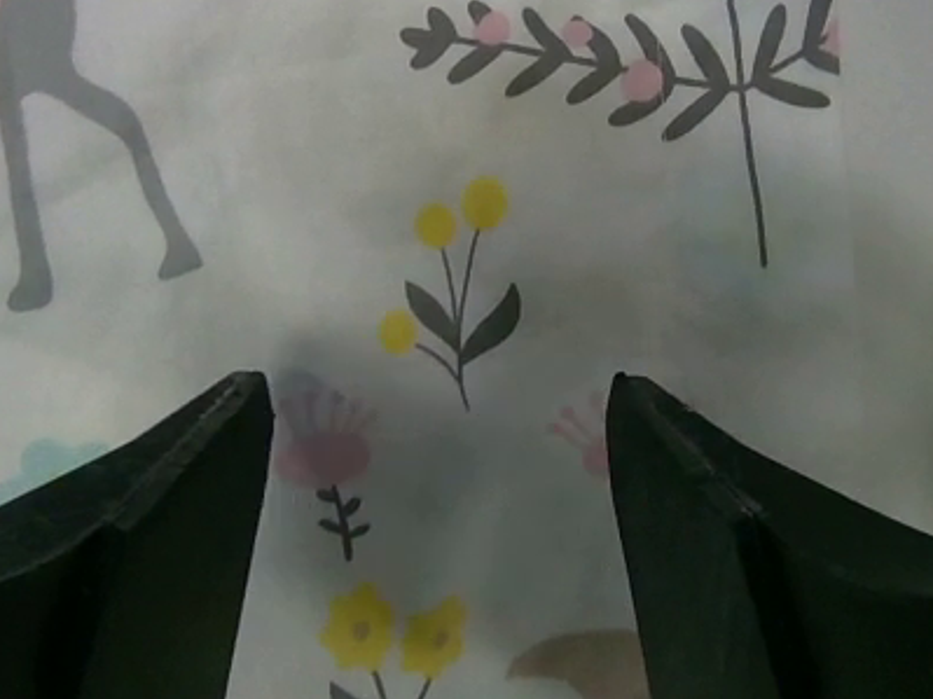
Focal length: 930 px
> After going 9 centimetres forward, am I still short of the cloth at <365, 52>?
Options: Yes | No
No
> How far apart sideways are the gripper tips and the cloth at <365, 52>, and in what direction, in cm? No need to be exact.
Left: 1 centimetre
